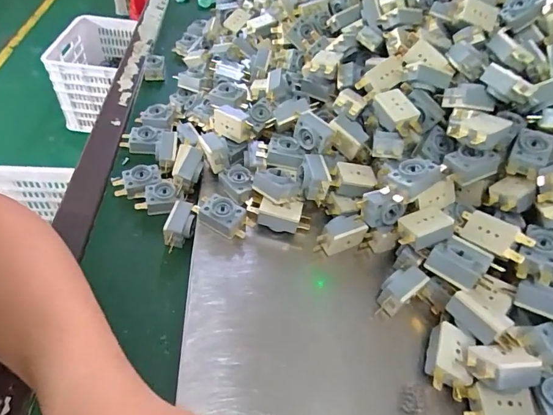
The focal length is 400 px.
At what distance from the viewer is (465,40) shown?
39.9 centimetres

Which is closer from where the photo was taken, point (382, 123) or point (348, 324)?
point (348, 324)

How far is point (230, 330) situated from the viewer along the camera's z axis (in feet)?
1.004

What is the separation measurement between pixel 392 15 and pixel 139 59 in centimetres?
35.9

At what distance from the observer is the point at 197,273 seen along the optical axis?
337mm

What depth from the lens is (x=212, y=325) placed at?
306mm

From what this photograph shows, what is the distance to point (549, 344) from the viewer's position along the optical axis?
292mm

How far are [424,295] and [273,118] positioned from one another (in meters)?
0.217

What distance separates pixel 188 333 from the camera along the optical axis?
29.9 centimetres

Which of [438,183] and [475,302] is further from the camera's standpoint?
[438,183]

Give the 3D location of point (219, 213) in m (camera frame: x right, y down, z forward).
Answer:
(-0.052, 0.005, 0.354)

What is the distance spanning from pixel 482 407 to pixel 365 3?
431 mm

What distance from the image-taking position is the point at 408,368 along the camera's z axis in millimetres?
311

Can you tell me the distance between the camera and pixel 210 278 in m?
0.335

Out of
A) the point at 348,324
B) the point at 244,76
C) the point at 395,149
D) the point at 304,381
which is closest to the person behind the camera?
the point at 304,381

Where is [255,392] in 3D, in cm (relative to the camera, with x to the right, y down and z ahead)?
(-1.5, 12.8, 28.2)

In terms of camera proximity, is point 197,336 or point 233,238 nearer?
point 197,336

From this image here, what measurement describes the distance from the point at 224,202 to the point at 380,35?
25.9cm

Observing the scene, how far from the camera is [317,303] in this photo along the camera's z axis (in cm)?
33.5

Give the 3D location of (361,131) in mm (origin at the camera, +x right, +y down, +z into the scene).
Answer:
(82, -74, 387)

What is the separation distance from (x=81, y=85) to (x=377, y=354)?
1505mm

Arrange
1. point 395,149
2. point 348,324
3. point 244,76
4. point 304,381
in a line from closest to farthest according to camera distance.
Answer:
1. point 304,381
2. point 348,324
3. point 395,149
4. point 244,76

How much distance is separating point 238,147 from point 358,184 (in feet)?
0.427
